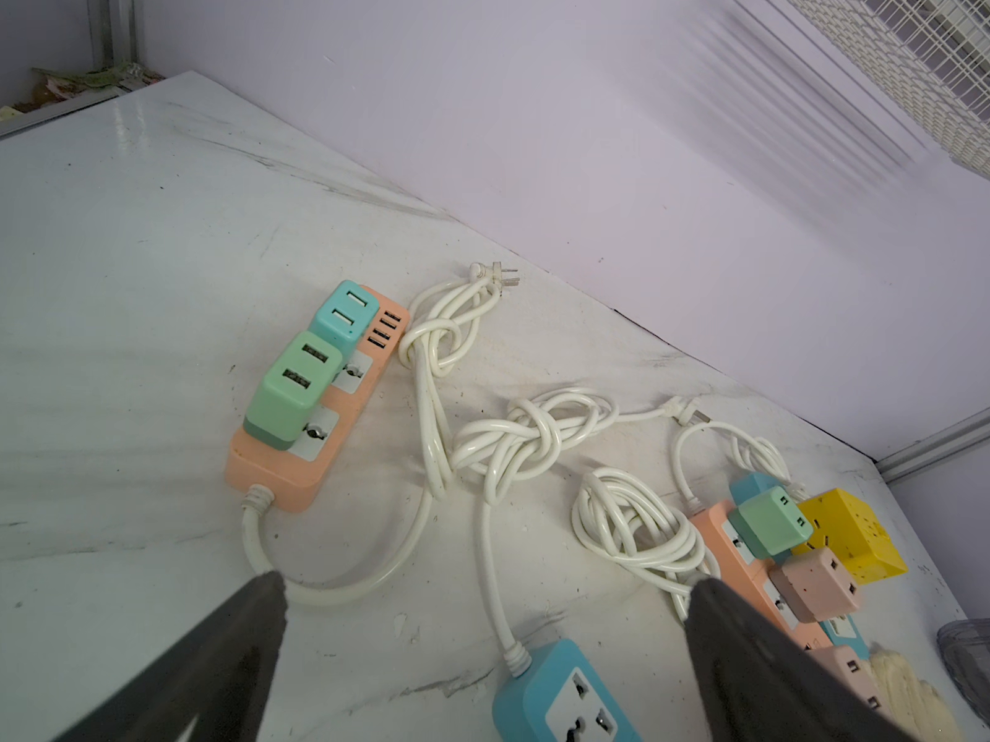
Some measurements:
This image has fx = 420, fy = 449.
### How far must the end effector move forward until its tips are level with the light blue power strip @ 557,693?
Around 6 cm forward.

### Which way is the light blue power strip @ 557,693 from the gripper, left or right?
My answer: right.

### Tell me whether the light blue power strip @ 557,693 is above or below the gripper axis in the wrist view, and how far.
Roughly 15 cm down.

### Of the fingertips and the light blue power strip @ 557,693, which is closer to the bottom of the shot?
The light blue power strip @ 557,693 is closer to the bottom edge than the fingertips.

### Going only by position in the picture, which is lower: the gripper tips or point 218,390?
The gripper tips are lower in the picture.

